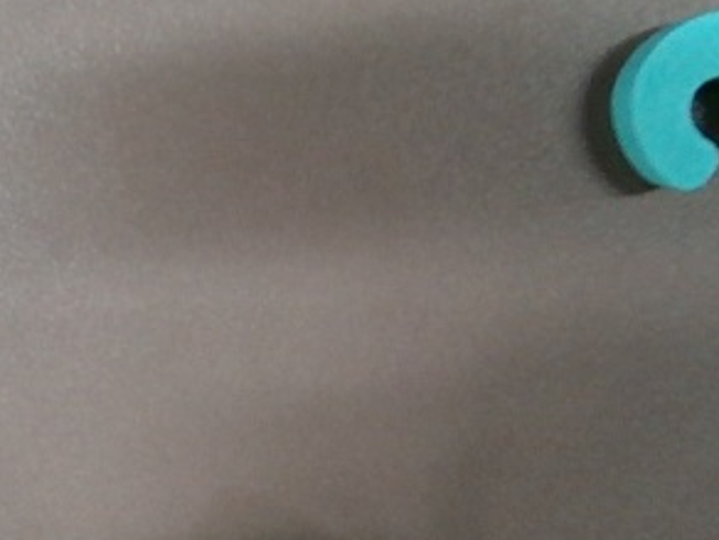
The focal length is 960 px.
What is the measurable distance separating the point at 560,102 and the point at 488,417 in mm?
49

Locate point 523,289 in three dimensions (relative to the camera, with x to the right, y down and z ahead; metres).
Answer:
(0.024, 0.003, 0.151)

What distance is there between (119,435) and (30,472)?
1.6 centimetres

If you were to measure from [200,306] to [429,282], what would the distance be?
0.04m

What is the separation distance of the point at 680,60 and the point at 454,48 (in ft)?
0.10

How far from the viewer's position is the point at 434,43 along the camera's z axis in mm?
145

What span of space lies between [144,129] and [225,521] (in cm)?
6.3

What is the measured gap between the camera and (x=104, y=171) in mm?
141

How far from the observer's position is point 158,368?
145mm

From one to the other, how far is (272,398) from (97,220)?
0.04m

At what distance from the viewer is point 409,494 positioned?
0.499 feet

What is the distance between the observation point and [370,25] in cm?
14.4

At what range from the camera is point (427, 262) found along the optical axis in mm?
148

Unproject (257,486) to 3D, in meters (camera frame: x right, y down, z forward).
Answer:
(-0.016, 0.034, 0.149)

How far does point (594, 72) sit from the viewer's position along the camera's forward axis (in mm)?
148

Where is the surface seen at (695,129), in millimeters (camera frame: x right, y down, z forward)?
(48, -20, 149)

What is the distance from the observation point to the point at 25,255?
141mm

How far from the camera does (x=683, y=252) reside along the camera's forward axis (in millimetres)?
153
